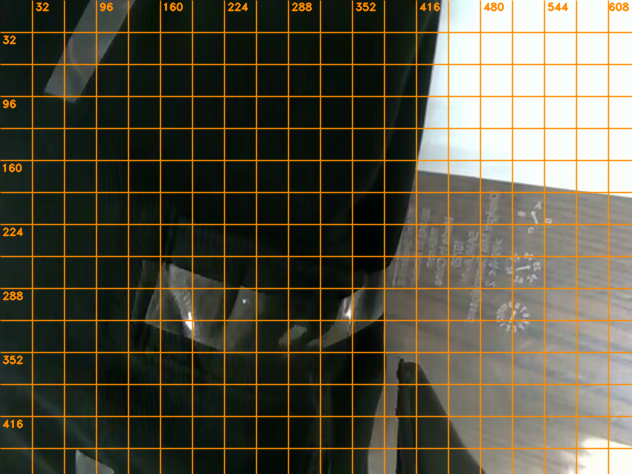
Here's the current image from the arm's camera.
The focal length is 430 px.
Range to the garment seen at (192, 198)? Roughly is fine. around 8 cm
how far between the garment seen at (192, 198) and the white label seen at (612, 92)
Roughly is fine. around 11 cm
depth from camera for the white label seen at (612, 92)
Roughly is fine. around 11 cm
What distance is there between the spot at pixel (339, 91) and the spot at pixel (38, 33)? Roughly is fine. around 6 cm
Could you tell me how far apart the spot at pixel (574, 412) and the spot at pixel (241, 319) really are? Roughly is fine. around 11 cm
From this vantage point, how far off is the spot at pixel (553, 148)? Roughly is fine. around 11 cm
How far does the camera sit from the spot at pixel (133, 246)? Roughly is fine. around 8 cm
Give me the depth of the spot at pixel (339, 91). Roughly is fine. around 8 cm
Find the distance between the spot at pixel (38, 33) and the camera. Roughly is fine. around 9 cm
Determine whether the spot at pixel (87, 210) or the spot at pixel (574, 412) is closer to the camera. the spot at pixel (87, 210)
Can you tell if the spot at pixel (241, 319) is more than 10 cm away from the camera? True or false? false
